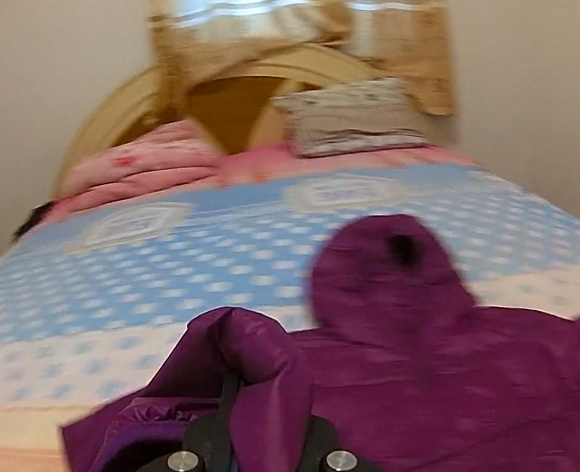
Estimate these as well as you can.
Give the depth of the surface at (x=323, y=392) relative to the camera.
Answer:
Approximately 35.6 cm.
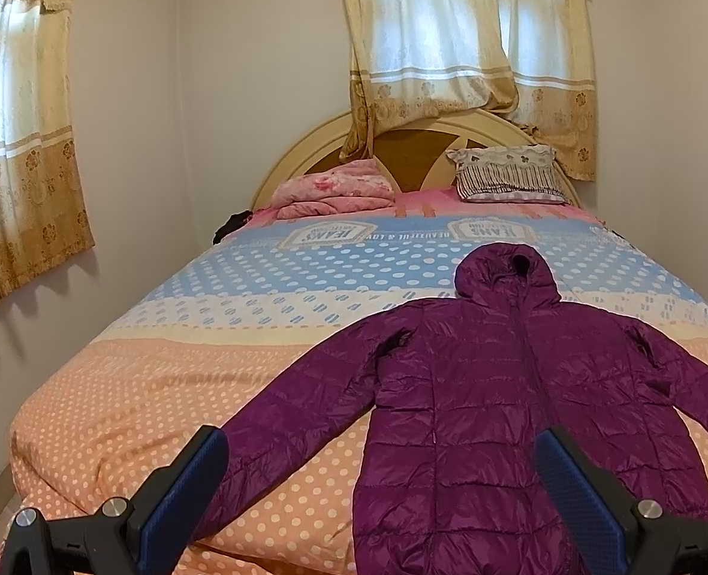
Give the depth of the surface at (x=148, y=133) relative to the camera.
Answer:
Approximately 185.5 cm.
